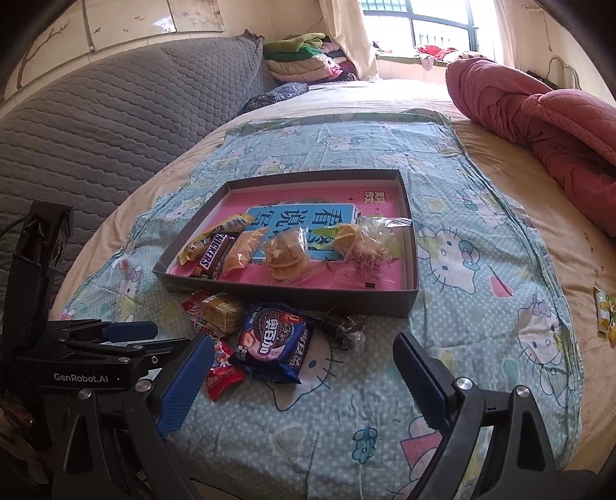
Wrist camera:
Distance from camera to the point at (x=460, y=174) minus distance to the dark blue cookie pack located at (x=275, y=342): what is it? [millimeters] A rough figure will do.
163

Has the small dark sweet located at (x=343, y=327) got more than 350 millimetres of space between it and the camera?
No.

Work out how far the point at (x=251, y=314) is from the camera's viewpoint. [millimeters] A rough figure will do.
205

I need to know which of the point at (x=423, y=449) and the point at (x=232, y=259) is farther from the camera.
point at (x=232, y=259)

